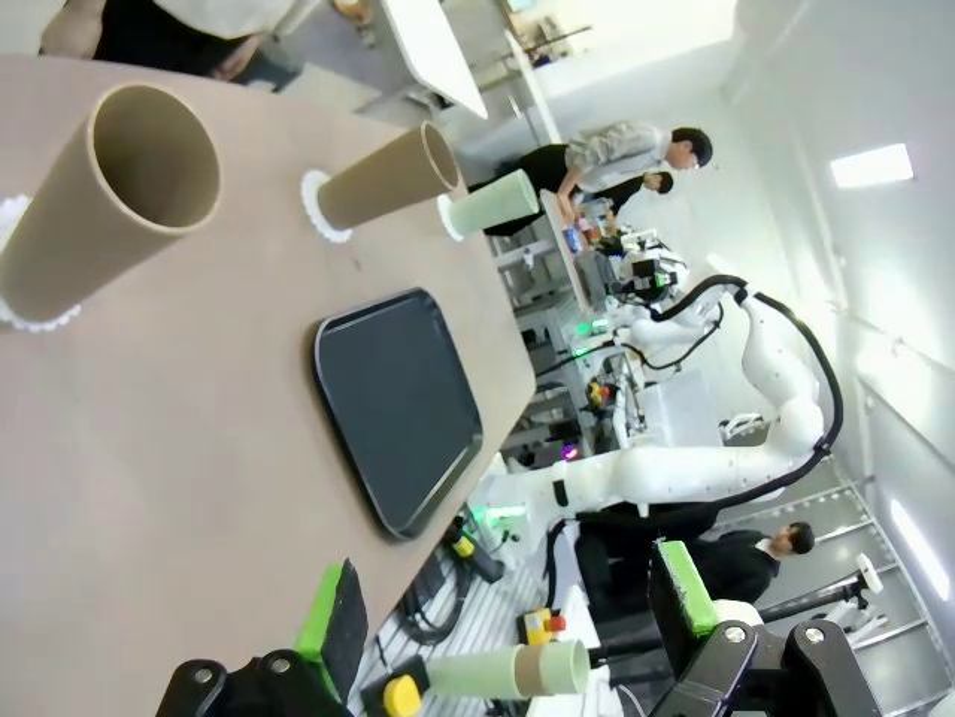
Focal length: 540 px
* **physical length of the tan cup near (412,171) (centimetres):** 17.1
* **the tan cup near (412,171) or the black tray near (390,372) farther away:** black tray
